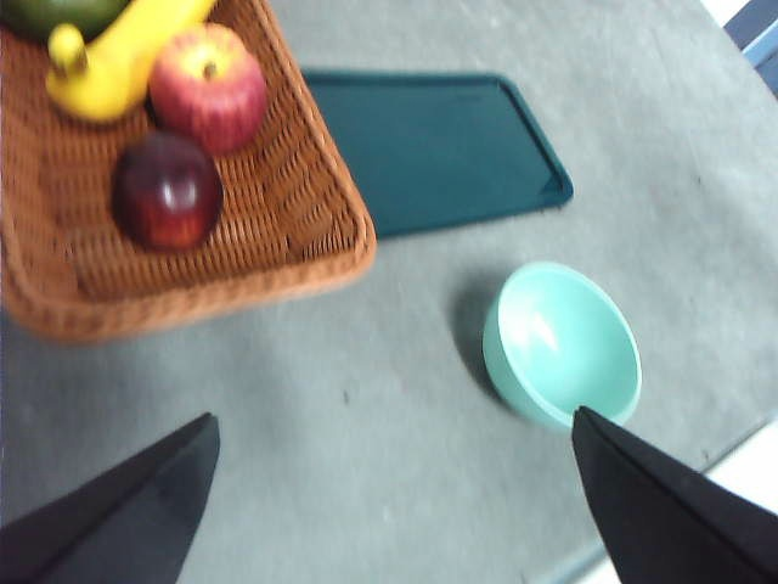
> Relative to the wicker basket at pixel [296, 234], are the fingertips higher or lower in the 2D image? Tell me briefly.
In the 2D image, the fingertips appear lower than the wicker basket at pixel [296, 234].
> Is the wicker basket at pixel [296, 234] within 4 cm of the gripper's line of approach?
Nope
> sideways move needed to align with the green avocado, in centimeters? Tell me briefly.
My estimate is 22.3 cm left.
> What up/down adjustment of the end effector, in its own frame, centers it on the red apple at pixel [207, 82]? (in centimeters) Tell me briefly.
Shift 7.3 cm up.
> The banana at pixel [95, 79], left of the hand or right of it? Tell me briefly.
left
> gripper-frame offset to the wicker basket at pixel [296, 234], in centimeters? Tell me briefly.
Go 7.0 cm left, 2.3 cm down and 25.9 cm forward.
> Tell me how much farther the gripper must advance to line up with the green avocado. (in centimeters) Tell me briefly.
I'd say 26.5 cm.
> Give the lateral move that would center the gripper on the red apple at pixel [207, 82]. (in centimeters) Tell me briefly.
About 11.3 cm left.
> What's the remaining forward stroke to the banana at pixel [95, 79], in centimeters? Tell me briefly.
Approx. 21.5 cm.
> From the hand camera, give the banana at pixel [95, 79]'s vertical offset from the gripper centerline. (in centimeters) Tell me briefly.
That's 7.4 cm up, gripper frame.
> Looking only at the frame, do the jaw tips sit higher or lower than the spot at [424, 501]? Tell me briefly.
The jaw tips are higher in the frame.
